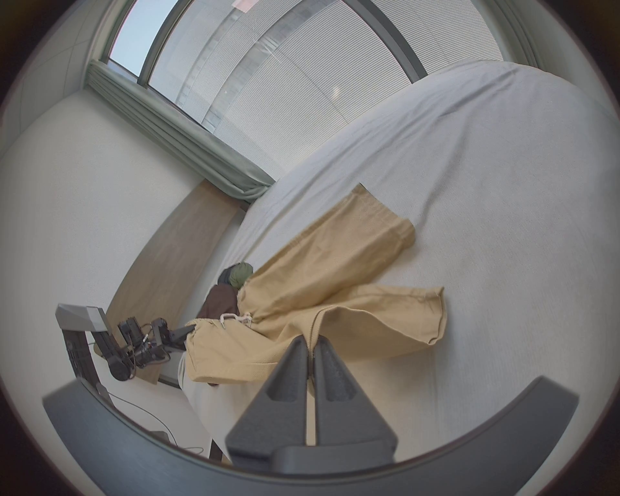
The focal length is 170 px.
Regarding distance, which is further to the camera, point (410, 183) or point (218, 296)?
point (218, 296)

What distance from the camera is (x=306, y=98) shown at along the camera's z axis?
0.89 metres

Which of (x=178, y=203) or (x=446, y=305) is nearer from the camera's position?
(x=446, y=305)

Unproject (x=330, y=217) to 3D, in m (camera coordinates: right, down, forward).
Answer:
(0.049, -0.072, 0.382)

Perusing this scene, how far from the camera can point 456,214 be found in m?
0.18

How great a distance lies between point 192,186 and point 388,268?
1.52 m

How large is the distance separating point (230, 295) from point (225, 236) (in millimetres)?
851

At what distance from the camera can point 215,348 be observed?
0.26 m

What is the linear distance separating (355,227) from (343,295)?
14.0cm

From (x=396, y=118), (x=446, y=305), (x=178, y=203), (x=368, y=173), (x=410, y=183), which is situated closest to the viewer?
(x=446, y=305)

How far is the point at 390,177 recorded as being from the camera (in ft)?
1.08

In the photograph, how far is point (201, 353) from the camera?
0.808 feet

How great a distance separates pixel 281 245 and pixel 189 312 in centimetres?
82.3

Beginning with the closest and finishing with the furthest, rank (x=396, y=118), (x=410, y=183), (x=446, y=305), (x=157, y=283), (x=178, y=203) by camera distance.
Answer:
(x=446, y=305)
(x=410, y=183)
(x=396, y=118)
(x=157, y=283)
(x=178, y=203)

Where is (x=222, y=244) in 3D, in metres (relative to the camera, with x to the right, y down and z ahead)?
(-0.674, -0.028, 1.203)

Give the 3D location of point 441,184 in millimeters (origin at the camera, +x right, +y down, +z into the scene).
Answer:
(218, -104, 221)

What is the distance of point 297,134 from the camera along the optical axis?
1090 millimetres

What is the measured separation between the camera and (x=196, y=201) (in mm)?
1101

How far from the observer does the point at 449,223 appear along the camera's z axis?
185mm

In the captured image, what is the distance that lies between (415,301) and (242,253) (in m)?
0.77

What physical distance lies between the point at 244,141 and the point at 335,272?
4.558 feet

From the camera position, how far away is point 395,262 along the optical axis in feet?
0.72
